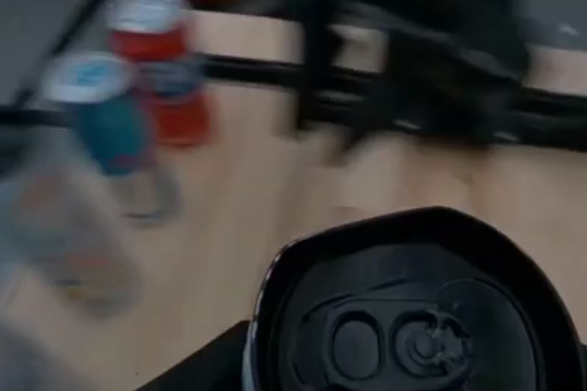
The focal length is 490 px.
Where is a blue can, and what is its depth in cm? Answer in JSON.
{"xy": [89, 81], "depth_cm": 30.9}
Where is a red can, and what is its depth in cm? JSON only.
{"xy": [146, 14], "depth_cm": 36.3}
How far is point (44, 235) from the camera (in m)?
0.278
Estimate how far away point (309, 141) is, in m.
0.536
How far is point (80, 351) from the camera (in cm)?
35.4
